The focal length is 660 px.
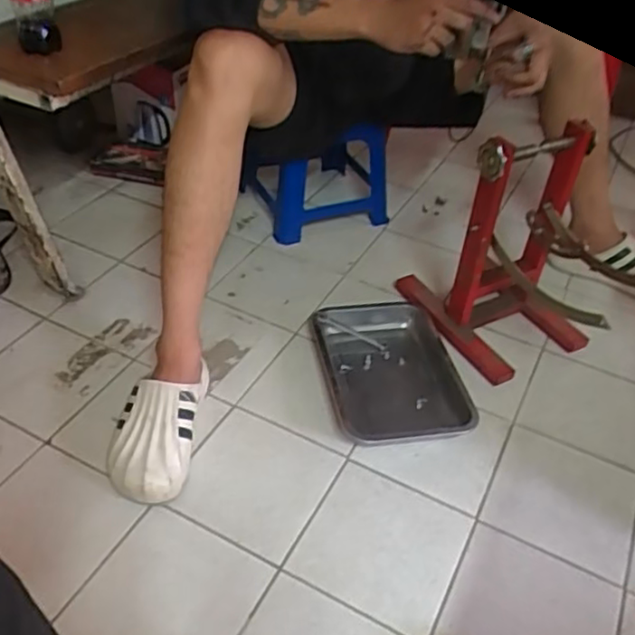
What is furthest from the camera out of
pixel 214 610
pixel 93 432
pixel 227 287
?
pixel 227 287

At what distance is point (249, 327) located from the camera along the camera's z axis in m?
1.135

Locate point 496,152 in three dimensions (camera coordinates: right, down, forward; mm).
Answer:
(238, -220, 875)

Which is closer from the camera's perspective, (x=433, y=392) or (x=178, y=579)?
(x=178, y=579)

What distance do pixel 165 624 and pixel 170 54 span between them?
869 mm

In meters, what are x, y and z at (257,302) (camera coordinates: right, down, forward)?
(-0.108, -0.027, 1.176)

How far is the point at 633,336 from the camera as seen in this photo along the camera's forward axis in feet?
3.685

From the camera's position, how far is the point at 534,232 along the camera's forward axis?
1060 millimetres

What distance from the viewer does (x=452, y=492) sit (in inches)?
35.70

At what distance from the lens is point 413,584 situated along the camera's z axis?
81.2 centimetres

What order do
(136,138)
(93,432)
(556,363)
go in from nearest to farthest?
1. (93,432)
2. (556,363)
3. (136,138)

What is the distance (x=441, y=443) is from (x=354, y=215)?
0.552 meters

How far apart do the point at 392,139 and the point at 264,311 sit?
1.760ft

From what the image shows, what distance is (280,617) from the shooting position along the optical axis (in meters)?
0.784

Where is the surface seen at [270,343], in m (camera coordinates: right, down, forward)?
(-0.080, 0.044, 1.110)

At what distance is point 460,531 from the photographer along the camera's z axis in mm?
862

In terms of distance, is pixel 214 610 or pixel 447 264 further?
pixel 447 264

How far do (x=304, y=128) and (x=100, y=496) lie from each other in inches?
25.39

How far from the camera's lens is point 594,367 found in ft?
3.555

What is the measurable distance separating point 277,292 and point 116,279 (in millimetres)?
309

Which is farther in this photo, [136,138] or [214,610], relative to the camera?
[136,138]

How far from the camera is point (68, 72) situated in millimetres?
868

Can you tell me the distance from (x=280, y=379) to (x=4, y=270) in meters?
0.527
